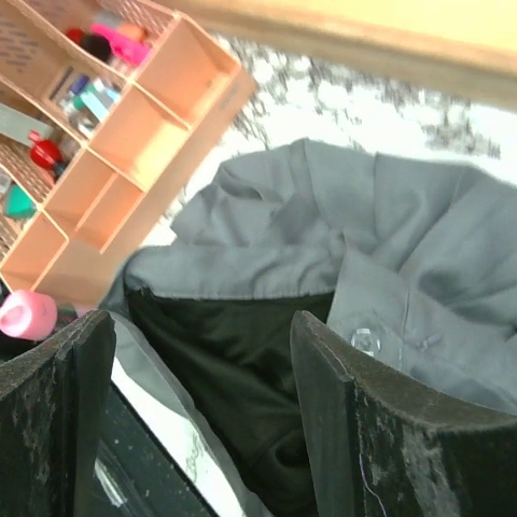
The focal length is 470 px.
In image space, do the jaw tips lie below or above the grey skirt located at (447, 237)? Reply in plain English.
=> The jaw tips appear below the grey skirt located at (447, 237) in the picture.
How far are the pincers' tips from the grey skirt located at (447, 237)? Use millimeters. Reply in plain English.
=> roughly 252 millimetres
